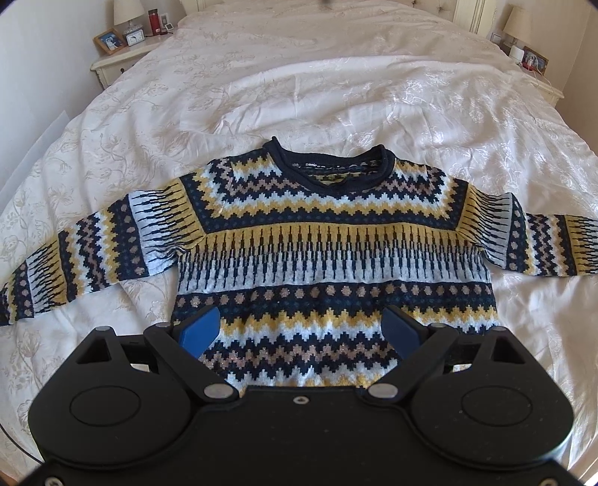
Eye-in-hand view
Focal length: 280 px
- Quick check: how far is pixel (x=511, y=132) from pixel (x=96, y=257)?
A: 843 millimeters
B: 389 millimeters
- A
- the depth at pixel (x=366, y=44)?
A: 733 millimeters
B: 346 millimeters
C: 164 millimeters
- A
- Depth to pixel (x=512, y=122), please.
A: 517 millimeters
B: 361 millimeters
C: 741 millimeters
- A
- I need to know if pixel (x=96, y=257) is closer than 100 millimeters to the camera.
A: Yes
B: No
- B
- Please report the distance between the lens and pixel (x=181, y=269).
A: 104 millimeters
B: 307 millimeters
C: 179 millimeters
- B
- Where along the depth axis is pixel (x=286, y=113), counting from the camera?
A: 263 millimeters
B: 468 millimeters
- B
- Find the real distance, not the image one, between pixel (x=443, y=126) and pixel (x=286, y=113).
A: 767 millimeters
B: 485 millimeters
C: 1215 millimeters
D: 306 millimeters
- D
